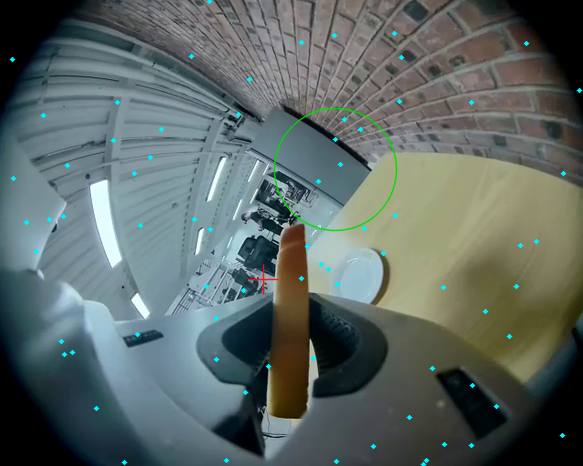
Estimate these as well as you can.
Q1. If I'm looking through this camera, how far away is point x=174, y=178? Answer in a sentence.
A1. Point x=174, y=178 sits about 217 cm away.

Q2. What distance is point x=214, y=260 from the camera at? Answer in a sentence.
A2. It's 533 cm away.

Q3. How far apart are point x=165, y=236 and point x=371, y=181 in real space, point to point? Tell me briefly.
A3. Estimated: 418 cm.

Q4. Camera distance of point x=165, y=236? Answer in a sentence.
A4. That's 274 cm.

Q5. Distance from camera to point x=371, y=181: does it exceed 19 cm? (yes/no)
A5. Yes.

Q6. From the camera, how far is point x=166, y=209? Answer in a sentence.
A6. Its depth is about 238 cm.

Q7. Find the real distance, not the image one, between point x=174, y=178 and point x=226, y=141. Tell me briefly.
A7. Approximately 176 cm.

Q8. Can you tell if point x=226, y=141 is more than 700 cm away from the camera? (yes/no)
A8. No.

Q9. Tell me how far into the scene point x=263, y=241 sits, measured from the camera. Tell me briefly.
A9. Estimated at 209 cm.

